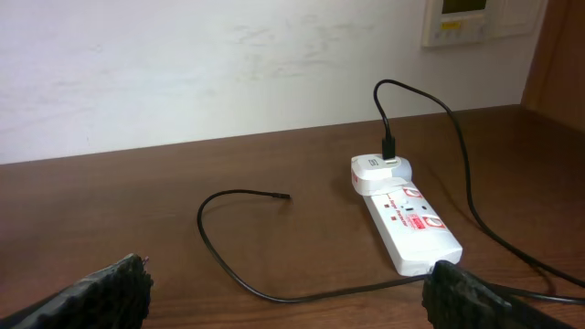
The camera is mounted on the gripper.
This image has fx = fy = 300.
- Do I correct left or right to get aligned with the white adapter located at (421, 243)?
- Right
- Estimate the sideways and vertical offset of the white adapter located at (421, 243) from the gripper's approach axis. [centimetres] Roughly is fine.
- Right by 13cm; down by 12cm
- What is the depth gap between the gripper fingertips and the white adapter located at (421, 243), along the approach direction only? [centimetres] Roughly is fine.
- About 16cm
